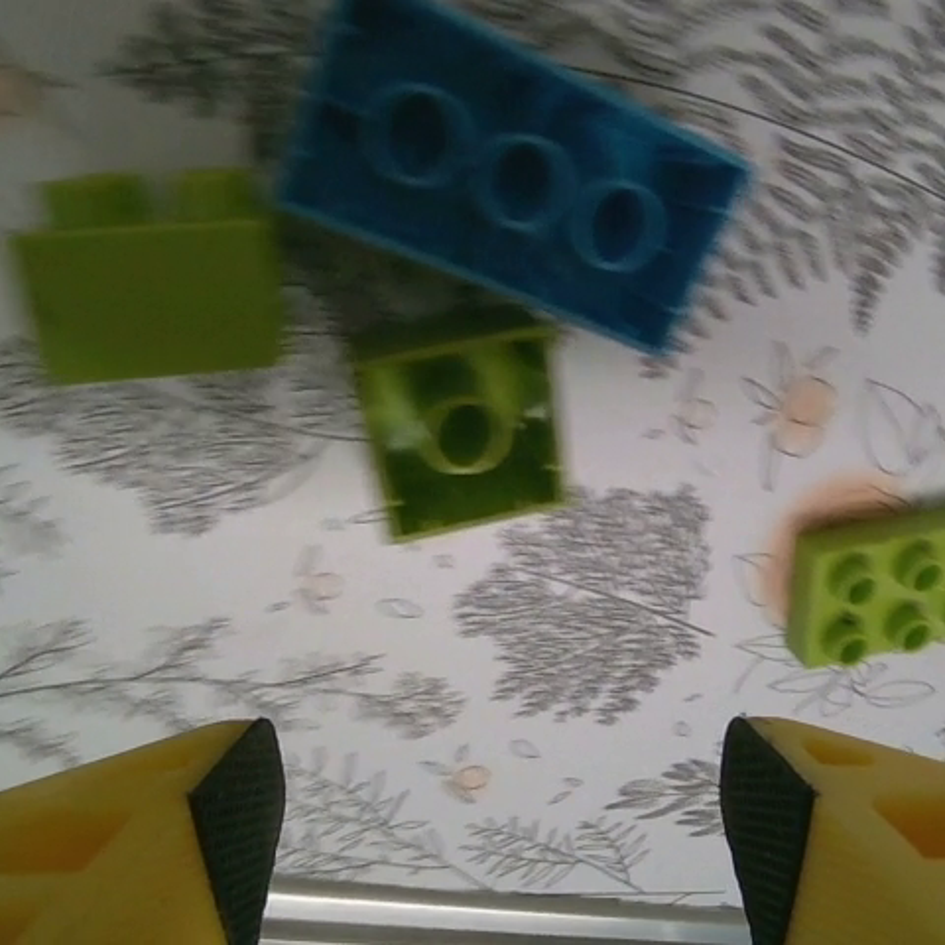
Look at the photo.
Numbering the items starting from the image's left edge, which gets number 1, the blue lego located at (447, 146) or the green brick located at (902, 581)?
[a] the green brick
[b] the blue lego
[b]
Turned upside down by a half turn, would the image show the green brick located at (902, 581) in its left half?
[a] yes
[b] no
[a]
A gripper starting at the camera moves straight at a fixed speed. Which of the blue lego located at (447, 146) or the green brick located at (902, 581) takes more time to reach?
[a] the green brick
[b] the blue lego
[a]
